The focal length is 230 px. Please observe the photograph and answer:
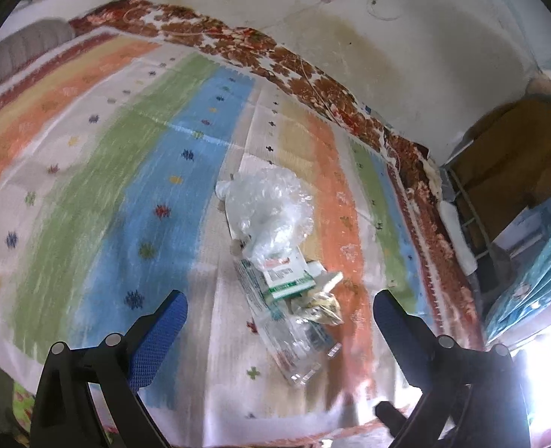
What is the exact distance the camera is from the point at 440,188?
1.023 metres

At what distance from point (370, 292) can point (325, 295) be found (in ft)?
0.551

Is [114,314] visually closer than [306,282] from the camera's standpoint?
Yes

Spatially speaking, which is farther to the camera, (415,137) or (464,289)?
(415,137)

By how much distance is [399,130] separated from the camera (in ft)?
3.477

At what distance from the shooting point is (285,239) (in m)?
0.262

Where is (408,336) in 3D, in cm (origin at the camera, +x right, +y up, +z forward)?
(5.2, -4.4, 7.2)

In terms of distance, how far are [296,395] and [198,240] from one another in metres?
0.233

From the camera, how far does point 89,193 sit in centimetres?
22.2

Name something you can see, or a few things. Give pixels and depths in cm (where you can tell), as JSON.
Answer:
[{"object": "stained white wall", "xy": [407, 56], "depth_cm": 73.7}, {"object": "grey cushion", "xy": [24, 49]}, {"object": "striped blanket", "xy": [88, 161], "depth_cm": 23.7}, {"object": "brown cabinet", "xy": [509, 161]}, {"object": "crumpled clear plastic bag", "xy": [267, 202]}, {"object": "flat clear printed packet", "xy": [292, 342]}]

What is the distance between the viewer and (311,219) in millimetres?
284

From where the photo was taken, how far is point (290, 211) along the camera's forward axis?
0.272 meters

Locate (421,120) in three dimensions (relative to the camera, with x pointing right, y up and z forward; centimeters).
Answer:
(79.0, 57.1, 97.7)

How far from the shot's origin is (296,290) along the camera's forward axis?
0.285m

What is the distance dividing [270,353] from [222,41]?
3.281 ft

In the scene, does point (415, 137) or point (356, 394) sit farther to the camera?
point (415, 137)

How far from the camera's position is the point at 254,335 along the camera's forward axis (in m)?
0.249

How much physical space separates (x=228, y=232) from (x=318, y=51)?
3.227ft
